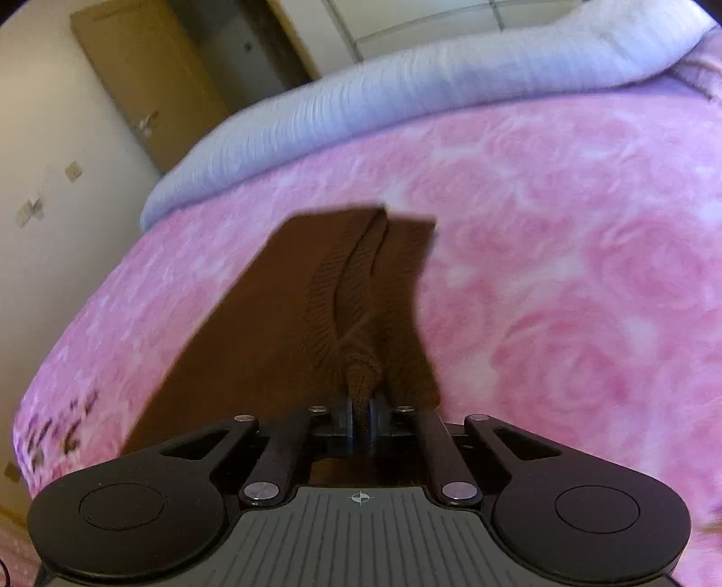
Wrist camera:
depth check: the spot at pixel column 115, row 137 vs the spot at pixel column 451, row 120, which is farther spot at pixel column 115, row 137
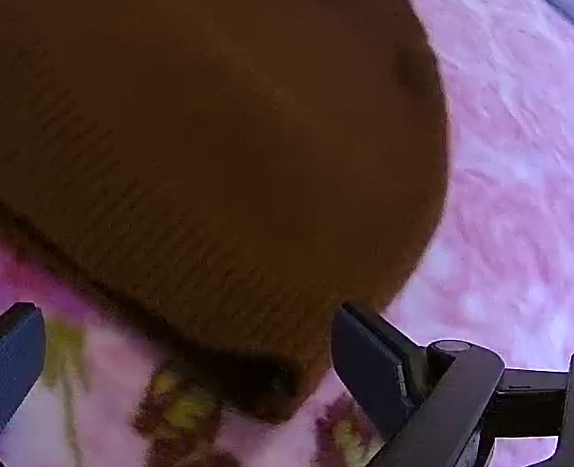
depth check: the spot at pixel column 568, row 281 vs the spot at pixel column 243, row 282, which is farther spot at pixel column 568, row 281
